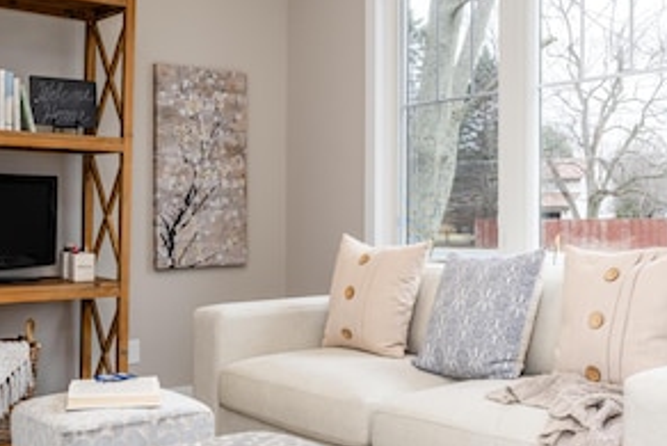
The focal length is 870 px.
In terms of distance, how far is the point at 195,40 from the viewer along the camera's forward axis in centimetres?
456

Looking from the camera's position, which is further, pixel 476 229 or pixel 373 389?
pixel 476 229

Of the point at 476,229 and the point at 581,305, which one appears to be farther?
the point at 476,229

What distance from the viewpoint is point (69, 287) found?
370 centimetres

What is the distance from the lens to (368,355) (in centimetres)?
316

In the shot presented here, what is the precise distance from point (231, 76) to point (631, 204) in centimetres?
233

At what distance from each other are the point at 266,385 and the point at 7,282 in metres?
1.44

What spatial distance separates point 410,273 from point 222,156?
1.71 metres

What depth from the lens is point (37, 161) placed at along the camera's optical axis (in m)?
4.08

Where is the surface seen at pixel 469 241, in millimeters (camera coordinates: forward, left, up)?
(3870, -615, -83)

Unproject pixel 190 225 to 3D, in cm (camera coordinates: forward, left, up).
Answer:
(451, 72, -1)

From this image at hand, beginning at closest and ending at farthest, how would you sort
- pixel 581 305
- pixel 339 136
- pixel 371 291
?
pixel 581 305 < pixel 371 291 < pixel 339 136

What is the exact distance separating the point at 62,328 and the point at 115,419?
1990mm

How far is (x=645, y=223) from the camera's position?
3.10 metres

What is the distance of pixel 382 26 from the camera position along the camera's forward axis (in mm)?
4308

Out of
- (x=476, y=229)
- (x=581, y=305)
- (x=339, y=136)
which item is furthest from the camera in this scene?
(x=339, y=136)

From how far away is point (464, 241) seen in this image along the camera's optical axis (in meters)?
3.90

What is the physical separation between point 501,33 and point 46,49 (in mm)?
2071

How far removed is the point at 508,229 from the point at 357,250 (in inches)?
25.9

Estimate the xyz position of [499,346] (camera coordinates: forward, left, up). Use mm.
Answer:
(2716, -527, -392)

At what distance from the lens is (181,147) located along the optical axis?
14.7ft

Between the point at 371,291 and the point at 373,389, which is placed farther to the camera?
the point at 371,291

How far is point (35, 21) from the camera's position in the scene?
408 cm
